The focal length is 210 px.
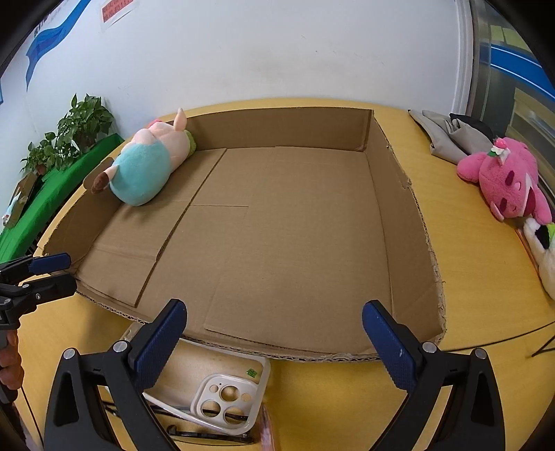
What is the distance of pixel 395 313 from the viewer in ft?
0.508

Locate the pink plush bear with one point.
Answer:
(503, 180)

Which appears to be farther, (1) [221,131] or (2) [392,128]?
(2) [392,128]

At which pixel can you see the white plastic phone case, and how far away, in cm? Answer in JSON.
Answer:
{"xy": [225, 402], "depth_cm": 12.9}

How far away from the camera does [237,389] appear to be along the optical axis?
138 mm

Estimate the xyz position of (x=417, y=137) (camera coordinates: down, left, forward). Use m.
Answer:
(-0.245, -0.350, 0.392)

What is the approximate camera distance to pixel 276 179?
29.4 cm

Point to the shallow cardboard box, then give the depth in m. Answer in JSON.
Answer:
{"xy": [399, 215], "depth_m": 0.175}

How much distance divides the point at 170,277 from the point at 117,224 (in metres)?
0.174

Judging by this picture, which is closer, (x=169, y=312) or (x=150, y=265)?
(x=169, y=312)

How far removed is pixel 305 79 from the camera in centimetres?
58.0

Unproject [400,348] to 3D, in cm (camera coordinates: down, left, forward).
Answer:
(4.3, -4.9, 6.4)

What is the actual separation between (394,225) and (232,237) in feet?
0.571

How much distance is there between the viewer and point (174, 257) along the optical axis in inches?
8.88

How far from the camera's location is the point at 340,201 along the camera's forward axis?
0.254 meters

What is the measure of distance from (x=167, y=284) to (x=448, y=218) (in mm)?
369

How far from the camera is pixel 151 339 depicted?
6.8 centimetres

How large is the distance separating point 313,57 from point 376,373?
803mm

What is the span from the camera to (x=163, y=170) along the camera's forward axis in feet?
0.911
